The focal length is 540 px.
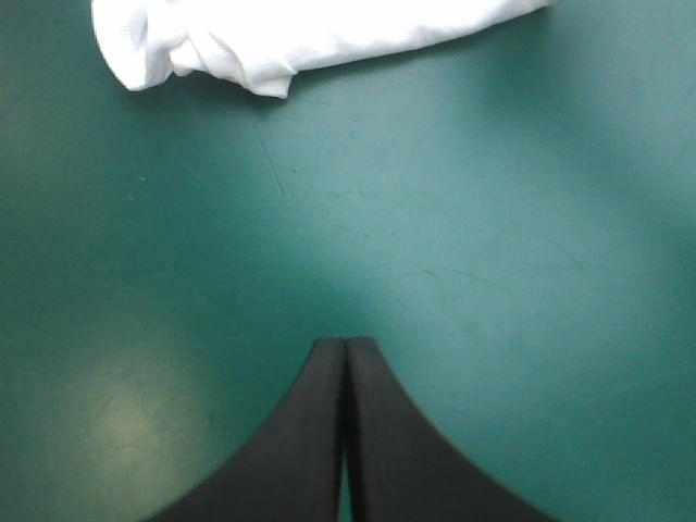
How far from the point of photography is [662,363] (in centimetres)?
31.5

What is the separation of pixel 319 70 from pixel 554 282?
0.625 ft

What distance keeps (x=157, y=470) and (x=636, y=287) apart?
299mm

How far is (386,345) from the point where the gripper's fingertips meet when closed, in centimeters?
20.2

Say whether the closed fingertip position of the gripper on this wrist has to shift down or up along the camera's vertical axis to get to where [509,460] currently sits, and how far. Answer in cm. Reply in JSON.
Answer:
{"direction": "down", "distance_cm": 9.8}

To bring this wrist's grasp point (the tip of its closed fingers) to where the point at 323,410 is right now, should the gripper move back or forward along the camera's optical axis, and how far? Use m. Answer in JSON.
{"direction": "back", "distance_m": 0.035}

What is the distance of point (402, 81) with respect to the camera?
12.96 inches

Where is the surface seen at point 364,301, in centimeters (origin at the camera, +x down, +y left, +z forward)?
(4.0, -1.3, 32.0)

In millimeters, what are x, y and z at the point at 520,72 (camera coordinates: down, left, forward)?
(-99, -107, 329)

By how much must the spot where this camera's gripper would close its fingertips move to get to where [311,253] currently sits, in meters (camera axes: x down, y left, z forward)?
(-0.020, 0.021, 0.203)

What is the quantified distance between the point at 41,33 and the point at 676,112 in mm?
390

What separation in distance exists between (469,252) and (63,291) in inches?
9.56

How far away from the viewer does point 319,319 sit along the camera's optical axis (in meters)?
0.320

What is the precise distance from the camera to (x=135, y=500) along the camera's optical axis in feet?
1.025

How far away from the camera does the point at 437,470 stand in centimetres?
6.9

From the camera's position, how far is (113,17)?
0.320 m

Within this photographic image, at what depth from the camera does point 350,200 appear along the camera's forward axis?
1.065 feet

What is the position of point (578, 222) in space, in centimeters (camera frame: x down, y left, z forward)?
(-0.7, -13.9, 32.1)

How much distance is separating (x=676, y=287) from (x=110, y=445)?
1.124 feet

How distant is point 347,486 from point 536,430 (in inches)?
9.56

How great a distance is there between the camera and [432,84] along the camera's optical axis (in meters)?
0.329

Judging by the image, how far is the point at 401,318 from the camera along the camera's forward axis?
0.319 m
